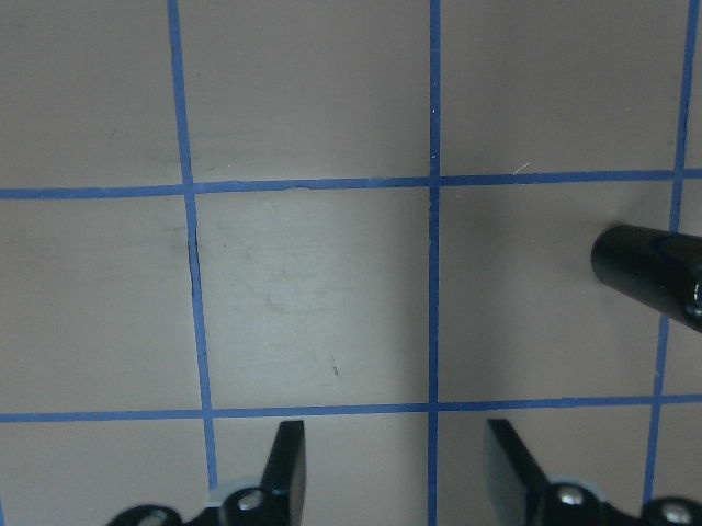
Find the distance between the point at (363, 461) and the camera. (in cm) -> About 55.3 cm.
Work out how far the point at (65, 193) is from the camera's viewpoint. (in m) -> About 0.496 m.
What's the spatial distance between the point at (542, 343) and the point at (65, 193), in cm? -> About 50.4 cm.
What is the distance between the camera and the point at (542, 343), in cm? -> About 53.0 cm.
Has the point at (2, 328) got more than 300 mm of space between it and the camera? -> Yep.
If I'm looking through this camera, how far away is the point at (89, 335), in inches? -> About 20.6 in.
